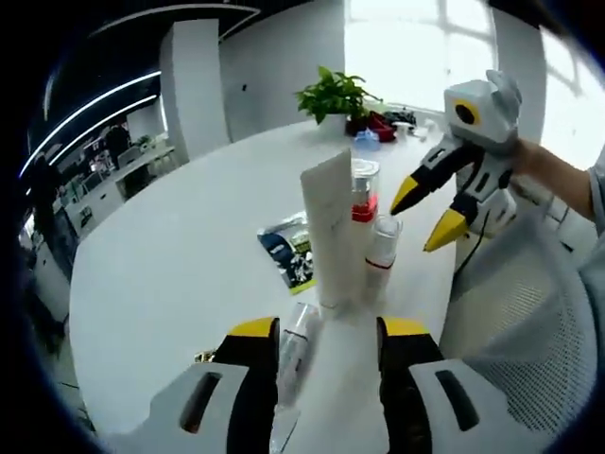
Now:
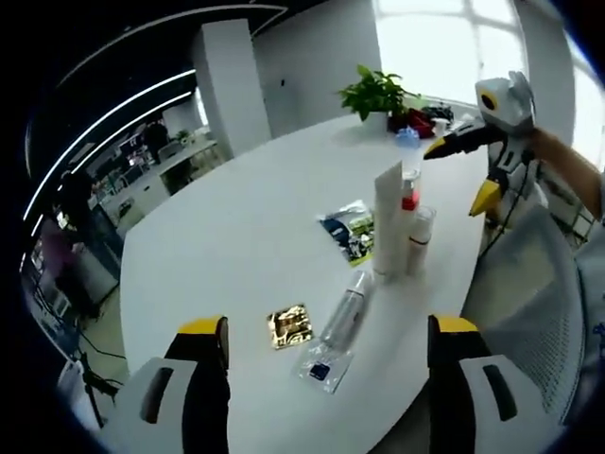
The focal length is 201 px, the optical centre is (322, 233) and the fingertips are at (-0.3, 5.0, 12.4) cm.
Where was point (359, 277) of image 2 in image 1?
[300, 312]
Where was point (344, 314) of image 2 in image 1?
[283, 361]
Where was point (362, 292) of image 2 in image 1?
[304, 333]
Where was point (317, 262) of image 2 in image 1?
[251, 288]
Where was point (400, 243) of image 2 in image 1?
[352, 265]
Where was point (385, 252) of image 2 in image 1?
[331, 275]
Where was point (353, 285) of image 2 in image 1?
[292, 322]
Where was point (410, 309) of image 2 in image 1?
[370, 351]
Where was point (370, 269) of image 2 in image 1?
[315, 300]
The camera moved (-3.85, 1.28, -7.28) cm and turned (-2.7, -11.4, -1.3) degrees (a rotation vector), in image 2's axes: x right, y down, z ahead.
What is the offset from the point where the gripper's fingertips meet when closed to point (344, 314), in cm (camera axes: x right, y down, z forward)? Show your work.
In image 1: (283, 361)
Lens distortion: too large to triangulate
Depth by eye ≈ 24.9 cm
Right of the camera ≈ 2.8 cm
Down from the camera ≈ 10.7 cm
Offset = (right, down, depth) − fingertips = (2.8, 10.7, 24.9) − (-0.3, 5.0, 12.4) = (3.1, 5.7, 12.5) cm
Would closing now pinch that exact spot? no
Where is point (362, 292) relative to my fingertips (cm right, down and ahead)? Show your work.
In image 1: (304, 333)
Lens distortion: too large to triangulate
Depth by eye ≈ 27.0 cm
Right of the camera ≈ 5.6 cm
Down from the camera ≈ 8.3 cm
Offset = (right, down, depth) − fingertips = (5.6, 8.3, 27.0) − (-0.3, 5.0, 12.4) = (5.9, 3.3, 14.6) cm
Would closing now pinch that exact spot? no
